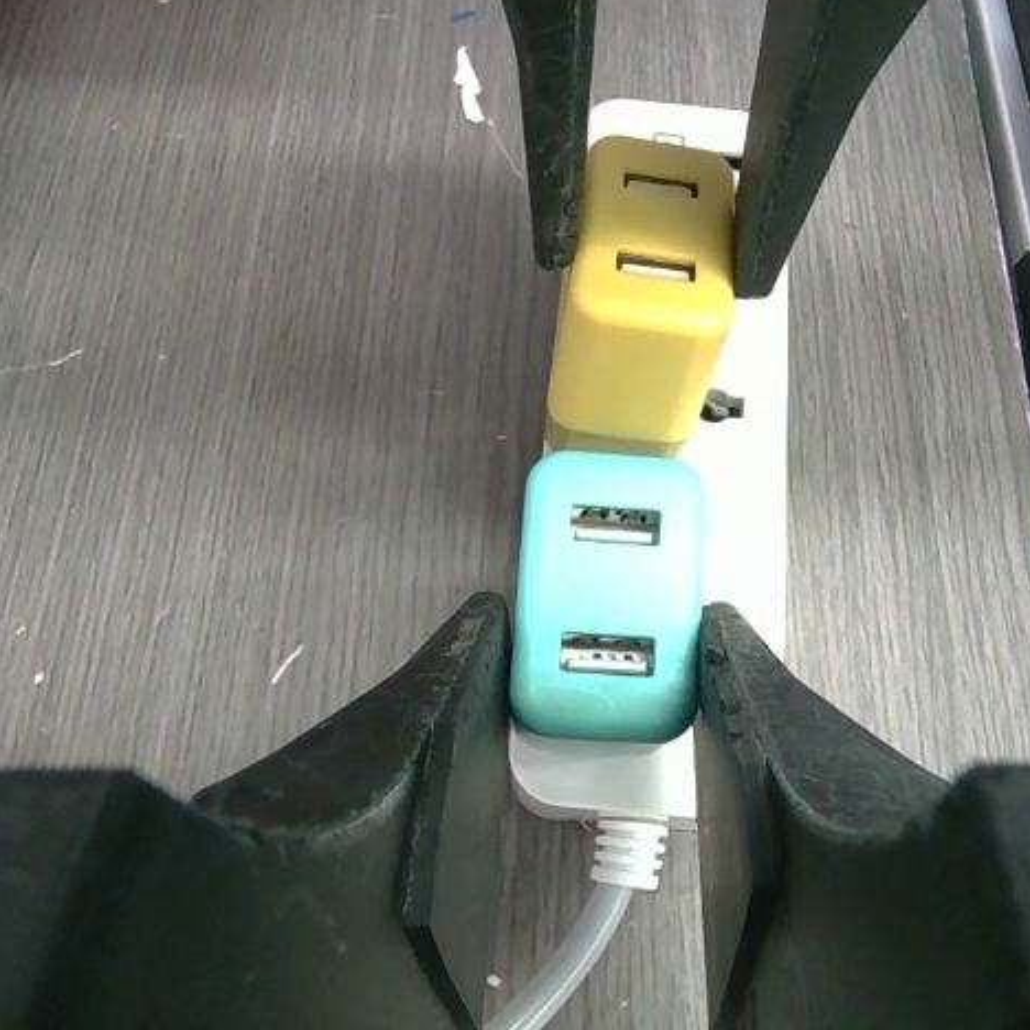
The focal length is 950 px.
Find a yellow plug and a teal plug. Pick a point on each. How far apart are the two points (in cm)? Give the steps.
Yellow plug: pixel (648, 304), depth ≈ 14.4 cm
Teal plug: pixel (615, 511), depth ≈ 13.2 cm
Difference in the image plane ≈ 3.2 cm
Depth difference = 14.4 - 13.2 = 1.2 cm
Total distance = √(difference in the image plane² + depth difference²) = √(3.2² + 1.2²) = 3.4 cm
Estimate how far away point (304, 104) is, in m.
0.261
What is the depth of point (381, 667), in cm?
20.4
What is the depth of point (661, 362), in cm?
15.1
